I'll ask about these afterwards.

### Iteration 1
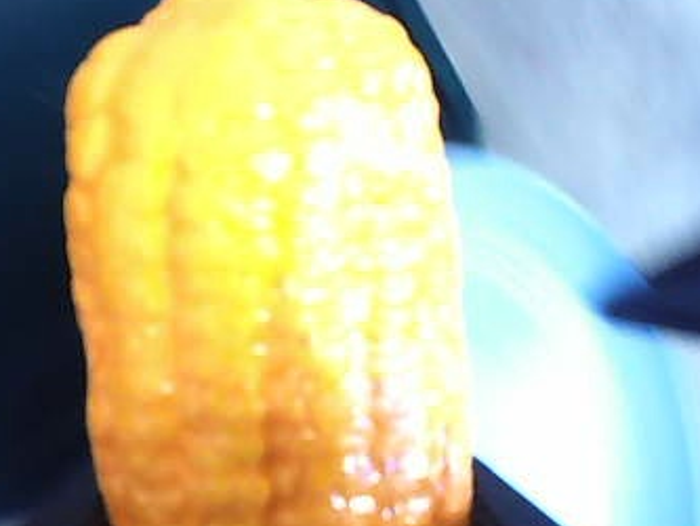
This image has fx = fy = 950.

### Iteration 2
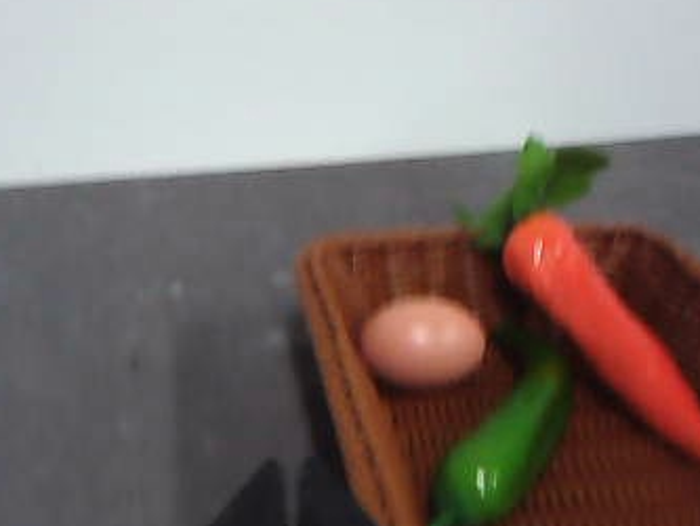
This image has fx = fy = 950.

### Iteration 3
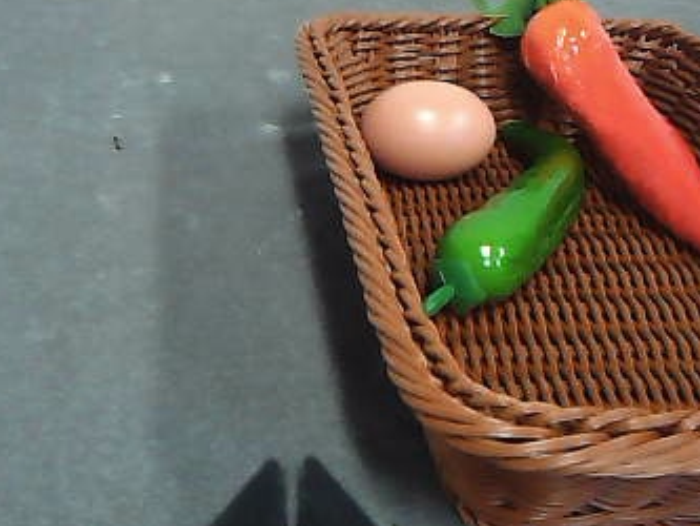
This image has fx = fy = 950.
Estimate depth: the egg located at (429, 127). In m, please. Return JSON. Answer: {"value_m": 0.407}
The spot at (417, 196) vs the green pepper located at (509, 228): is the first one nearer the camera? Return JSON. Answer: {"value": false}
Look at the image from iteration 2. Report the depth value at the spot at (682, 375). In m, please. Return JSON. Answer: {"value_m": 0.450}
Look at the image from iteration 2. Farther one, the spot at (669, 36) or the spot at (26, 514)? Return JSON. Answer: {"value": "spot at (669, 36)"}
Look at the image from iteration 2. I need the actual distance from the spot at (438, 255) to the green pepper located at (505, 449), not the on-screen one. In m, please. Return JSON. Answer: {"value_m": 0.150}
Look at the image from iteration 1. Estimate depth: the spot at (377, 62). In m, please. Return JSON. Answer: {"value_m": 0.099}
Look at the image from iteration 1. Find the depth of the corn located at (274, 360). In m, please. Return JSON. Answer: {"value_m": 0.088}
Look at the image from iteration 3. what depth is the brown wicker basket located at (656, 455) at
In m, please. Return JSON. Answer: {"value_m": 0.220}
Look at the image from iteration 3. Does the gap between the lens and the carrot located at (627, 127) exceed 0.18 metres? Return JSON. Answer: {"value": true}
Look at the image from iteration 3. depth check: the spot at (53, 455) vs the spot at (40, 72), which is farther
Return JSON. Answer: {"value": "spot at (40, 72)"}
